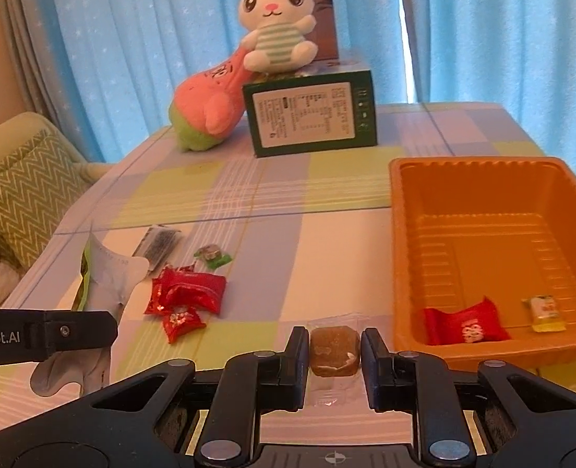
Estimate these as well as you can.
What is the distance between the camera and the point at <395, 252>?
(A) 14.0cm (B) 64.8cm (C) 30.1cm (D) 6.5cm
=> C
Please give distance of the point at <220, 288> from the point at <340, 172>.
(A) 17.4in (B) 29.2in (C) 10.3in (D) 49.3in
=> C
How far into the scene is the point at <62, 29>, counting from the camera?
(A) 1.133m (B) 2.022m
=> A
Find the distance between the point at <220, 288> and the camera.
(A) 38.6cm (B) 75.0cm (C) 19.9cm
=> A
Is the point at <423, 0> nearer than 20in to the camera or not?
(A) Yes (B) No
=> B
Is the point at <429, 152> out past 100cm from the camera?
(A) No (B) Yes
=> A
